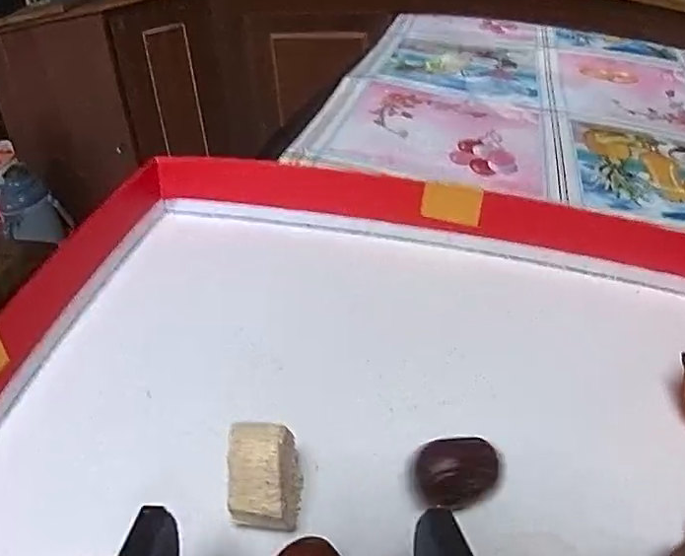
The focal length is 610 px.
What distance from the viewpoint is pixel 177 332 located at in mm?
213

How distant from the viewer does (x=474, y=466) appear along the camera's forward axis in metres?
0.153

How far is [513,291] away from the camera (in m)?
0.234

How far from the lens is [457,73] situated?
47.2 cm

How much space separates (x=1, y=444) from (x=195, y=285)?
0.319 feet

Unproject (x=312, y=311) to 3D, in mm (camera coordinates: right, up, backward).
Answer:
(-11, -12, -223)

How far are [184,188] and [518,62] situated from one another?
1.173ft

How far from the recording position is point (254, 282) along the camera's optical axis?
236 millimetres

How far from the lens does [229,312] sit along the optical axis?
0.726 ft

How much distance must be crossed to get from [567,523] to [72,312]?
187 millimetres

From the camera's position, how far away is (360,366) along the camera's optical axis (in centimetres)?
20.0

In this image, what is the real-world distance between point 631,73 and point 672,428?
41.4cm

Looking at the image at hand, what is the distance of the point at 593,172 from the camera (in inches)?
13.29

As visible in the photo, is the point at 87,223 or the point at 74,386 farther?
the point at 87,223

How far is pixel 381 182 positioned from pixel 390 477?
0.425ft

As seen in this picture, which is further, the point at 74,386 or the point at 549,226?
the point at 549,226

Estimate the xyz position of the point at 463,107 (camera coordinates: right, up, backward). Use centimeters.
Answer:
(8.5, 12.0, -41.0)

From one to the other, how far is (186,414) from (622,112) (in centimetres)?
39.6

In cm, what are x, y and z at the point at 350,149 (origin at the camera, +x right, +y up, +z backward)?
(0.5, 7.3, -34.1)

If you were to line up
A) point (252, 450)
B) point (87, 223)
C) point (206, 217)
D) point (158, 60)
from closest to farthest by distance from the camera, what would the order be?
point (252, 450)
point (87, 223)
point (206, 217)
point (158, 60)

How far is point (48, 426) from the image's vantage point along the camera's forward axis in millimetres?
176

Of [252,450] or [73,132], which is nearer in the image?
[252,450]

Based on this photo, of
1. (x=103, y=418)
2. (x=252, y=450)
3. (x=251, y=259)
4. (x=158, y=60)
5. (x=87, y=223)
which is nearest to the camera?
(x=252, y=450)
